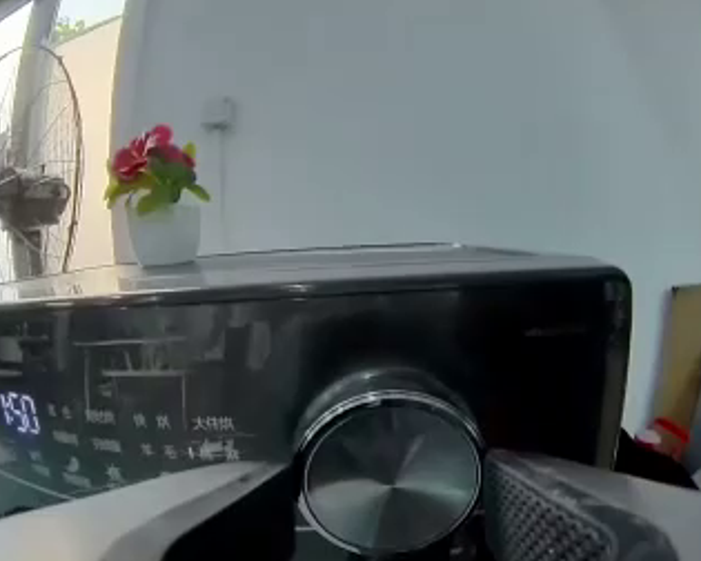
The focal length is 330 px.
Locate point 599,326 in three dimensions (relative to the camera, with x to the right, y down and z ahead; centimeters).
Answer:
(9.4, 1.7, 10.7)

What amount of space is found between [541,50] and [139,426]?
44.61 inches

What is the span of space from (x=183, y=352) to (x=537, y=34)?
3.686ft

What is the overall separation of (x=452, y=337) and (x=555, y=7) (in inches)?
46.16

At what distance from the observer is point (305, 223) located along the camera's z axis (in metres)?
0.885

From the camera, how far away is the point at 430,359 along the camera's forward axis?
0.113m

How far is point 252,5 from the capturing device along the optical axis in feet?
2.708

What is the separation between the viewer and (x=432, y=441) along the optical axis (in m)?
0.099

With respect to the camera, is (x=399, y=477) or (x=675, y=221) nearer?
(x=399, y=477)

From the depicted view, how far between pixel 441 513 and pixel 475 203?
83.8 cm

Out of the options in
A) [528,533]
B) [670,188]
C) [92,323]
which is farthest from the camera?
[670,188]

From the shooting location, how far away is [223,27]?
0.842 m

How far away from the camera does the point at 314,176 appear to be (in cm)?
86.8

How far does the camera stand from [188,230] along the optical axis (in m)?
0.371

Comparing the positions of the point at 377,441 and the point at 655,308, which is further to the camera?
the point at 655,308

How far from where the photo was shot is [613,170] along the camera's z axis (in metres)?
0.770

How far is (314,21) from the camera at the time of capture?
815 millimetres

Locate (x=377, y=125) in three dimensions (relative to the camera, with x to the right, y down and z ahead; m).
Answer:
(0.064, -0.404, 0.833)

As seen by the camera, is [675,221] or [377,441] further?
[675,221]

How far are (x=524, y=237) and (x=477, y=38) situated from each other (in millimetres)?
565

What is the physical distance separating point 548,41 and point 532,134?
302 mm

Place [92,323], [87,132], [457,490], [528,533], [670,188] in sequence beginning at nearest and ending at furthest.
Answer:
[528,533]
[457,490]
[92,323]
[670,188]
[87,132]

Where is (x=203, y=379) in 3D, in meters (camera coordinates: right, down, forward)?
(-0.056, 0.037, 0.121)
